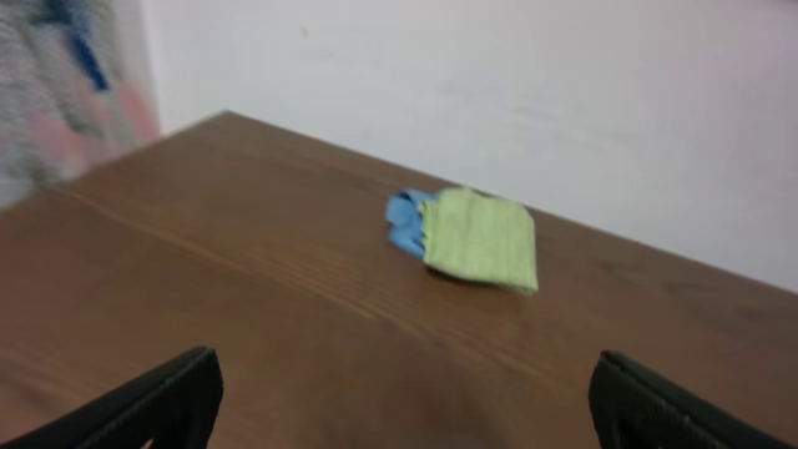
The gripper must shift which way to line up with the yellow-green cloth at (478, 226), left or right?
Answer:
right
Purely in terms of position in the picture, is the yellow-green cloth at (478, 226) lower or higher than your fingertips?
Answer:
higher
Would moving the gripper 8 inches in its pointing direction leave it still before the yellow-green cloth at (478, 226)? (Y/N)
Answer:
Y
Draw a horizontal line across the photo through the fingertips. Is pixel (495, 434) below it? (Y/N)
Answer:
Y
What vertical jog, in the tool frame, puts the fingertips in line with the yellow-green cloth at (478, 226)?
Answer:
down: 6.1 inches
